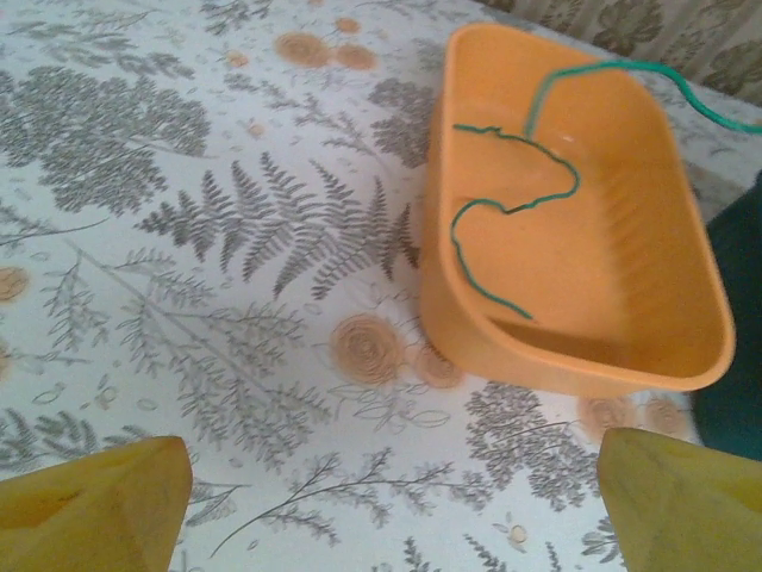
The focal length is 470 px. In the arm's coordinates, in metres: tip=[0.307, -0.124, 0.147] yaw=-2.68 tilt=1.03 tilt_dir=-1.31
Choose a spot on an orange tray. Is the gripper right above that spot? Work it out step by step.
Orange tray: pixel (595, 298)
Going straight down, the gripper lands at: (302, 515)
Gap right in the picture ≈ 0.180 m
Gap up in the picture ≈ 0.130 m
Picture right, in the arm's axes = (cos(yaw), sin(yaw)) = (cos(-2.68), sin(-2.68)) = (-0.895, -0.445)
Picture up, in the arm's axes = (-sin(yaw), cos(yaw)) = (0.445, -0.895)
Move = gap right × picture right + gap up × picture up = 0.180 × (-0.895, -0.445) + 0.130 × (0.445, -0.895) = (-0.103, -0.196) m
Goal = tip + move = (0.307, -0.124) + (-0.103, -0.196) = (0.204, -0.320) m
Distance to move = √((-0.103)² + (-0.196)²) = 0.221 m
Lined up (within 0.02 m)? 0.221 ≥ 0.02, so no
